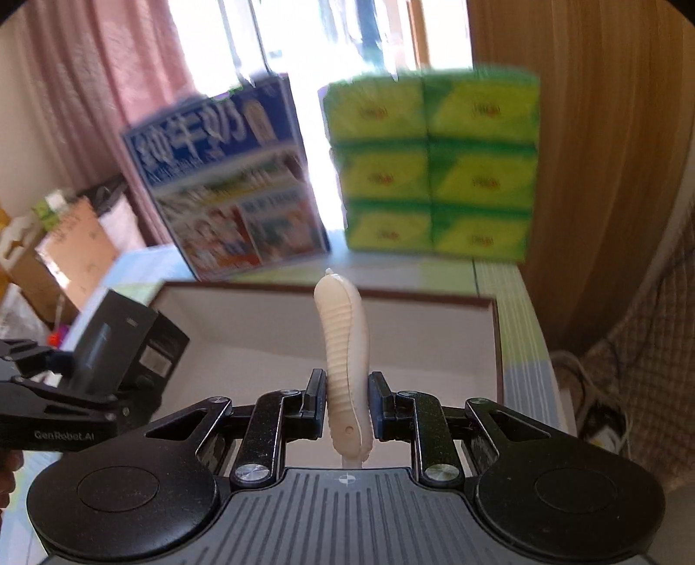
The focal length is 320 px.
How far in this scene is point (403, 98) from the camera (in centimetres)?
31.7

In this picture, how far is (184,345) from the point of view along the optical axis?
21.9 centimetres

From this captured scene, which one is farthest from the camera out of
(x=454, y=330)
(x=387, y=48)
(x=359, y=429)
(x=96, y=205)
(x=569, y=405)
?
(x=387, y=48)

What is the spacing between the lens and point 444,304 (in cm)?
25.4

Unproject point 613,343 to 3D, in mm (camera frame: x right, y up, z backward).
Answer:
(654, -105, -595)

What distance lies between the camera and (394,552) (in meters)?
0.04

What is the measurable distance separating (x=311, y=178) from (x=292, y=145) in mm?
55

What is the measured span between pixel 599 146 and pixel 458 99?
317 millimetres

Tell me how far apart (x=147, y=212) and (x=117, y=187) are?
0.23m

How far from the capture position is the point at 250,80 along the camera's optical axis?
30.2 centimetres

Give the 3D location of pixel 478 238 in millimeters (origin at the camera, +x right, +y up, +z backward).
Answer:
(177, 83, -407)

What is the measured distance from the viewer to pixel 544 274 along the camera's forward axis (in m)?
0.59

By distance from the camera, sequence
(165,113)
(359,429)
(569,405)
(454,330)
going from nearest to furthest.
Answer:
(359,429), (454,330), (165,113), (569,405)

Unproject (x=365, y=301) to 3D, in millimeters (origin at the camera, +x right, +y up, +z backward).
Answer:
(16, -1, -277)

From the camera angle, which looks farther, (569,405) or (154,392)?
(569,405)

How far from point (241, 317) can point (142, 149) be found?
10.33 inches

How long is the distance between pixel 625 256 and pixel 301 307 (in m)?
0.72

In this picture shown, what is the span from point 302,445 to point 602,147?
2.068 ft

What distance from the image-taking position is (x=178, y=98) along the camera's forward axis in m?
1.05

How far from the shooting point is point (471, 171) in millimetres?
349

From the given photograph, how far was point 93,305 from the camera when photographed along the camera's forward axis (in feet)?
1.75

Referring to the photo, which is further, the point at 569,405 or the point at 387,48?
the point at 387,48

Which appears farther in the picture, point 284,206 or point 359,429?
point 284,206
